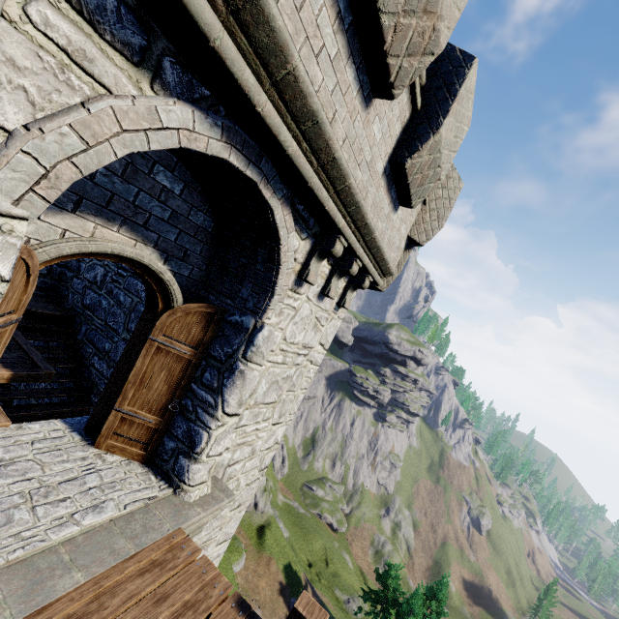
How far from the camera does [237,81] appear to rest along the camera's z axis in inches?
87.3

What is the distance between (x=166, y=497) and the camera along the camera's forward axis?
4297mm

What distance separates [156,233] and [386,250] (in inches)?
166

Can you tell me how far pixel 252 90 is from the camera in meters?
2.32

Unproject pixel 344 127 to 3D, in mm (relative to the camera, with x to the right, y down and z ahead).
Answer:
(383, -1975, 3354)

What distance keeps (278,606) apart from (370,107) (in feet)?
151

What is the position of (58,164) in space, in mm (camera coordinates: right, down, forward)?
(-1494, -860, 1842)

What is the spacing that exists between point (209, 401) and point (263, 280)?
6.35 ft

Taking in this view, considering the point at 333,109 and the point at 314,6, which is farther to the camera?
the point at 333,109

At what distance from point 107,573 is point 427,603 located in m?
47.2

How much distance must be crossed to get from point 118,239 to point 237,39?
2513 mm

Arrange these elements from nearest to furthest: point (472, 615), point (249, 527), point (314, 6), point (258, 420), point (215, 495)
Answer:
point (314, 6)
point (215, 495)
point (258, 420)
point (249, 527)
point (472, 615)

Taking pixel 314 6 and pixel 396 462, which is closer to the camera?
pixel 314 6

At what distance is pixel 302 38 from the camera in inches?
94.7

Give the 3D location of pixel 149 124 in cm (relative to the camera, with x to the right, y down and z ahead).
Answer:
(-111, -129, 215)

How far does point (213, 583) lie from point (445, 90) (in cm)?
702

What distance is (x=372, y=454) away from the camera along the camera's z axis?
7862cm

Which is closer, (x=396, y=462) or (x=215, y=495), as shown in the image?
(x=215, y=495)

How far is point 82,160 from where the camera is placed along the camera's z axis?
75.9 inches

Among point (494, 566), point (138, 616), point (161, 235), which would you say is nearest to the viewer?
point (138, 616)

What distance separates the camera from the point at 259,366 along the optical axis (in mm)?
4586

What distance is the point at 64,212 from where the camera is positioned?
3088 mm

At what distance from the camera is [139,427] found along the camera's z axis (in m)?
4.61
